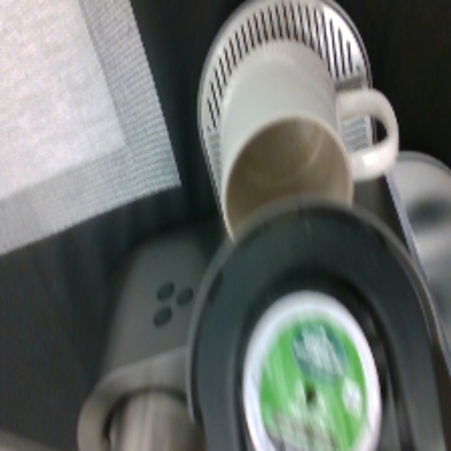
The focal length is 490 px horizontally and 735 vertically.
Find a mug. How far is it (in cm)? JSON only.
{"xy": [284, 115], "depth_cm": 33.0}
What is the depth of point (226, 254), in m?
0.207
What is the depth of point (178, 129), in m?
0.460
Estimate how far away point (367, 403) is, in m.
0.181
